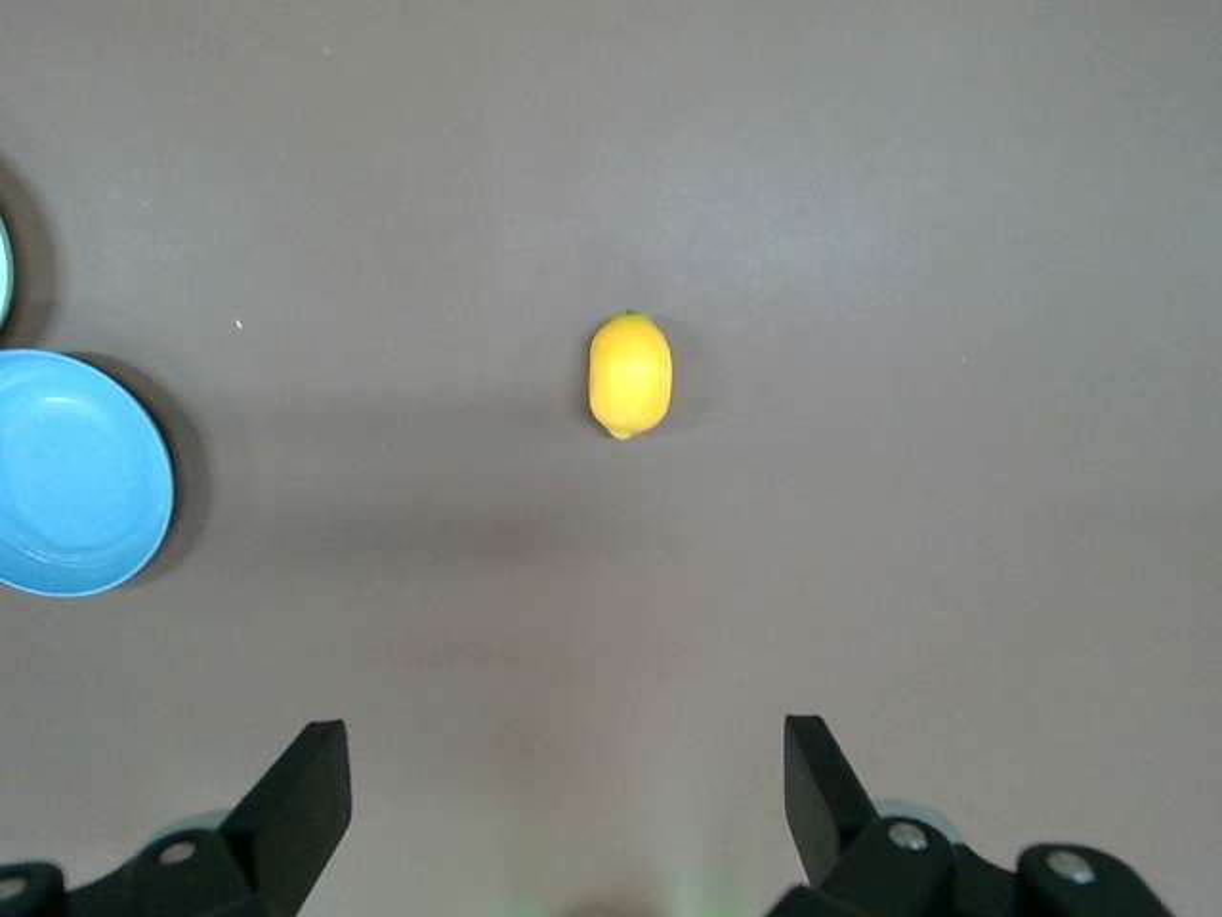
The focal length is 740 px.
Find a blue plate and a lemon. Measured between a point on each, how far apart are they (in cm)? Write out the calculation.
Blue plate: pixel (86, 476), depth ≈ 58.9 cm
Lemon: pixel (631, 352), depth ≈ 51.1 cm
Offset in the image plane ≈ 44.5 cm
Depth offset = 58.9 − 51.1 = 7.8 cm
Straight-line distance = √(offset in the image plane² + depth offset²) = √(44.5² + 7.8²) = 45.2 cm
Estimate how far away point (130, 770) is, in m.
0.663
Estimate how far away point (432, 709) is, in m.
0.643
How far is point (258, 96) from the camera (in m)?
0.538
